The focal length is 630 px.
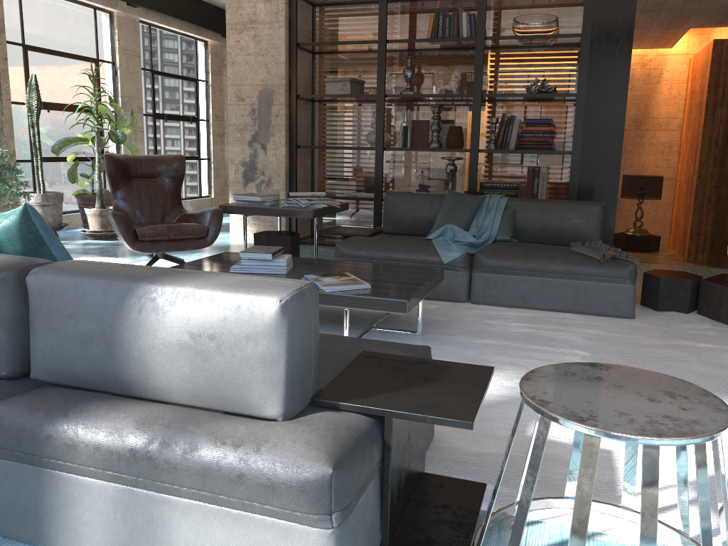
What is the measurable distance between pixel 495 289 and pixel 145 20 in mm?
6929

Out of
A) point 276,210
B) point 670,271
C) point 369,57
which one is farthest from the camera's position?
point 369,57

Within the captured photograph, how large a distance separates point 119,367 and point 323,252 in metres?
4.71

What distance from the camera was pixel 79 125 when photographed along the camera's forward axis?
7779 mm

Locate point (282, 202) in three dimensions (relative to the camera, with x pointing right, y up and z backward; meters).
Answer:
(-0.62, 0.54, -4.81)

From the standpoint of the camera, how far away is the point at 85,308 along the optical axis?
5.31ft

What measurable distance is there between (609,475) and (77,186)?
7.45 meters

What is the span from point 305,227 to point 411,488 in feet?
18.1

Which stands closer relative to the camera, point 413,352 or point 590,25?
point 413,352

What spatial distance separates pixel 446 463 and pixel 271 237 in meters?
3.09

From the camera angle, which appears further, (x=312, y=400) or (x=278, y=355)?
(x=312, y=400)

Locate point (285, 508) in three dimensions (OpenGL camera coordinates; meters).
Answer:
(-0.17, -0.50, -1.34)

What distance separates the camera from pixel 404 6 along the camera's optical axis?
6582mm

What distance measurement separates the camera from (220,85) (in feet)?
34.9

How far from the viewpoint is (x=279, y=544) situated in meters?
1.37

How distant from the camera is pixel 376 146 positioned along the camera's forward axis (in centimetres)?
630

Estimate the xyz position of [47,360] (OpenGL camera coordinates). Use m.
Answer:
(-0.84, -0.23, -1.68)

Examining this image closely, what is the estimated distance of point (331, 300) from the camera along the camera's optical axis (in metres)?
3.11

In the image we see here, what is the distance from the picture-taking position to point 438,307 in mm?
4172

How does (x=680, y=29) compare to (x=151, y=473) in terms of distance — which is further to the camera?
(x=680, y=29)

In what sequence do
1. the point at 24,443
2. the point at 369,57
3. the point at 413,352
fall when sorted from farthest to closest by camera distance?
1. the point at 369,57
2. the point at 413,352
3. the point at 24,443

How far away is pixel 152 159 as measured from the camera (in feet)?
17.2

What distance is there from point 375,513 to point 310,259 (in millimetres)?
2580
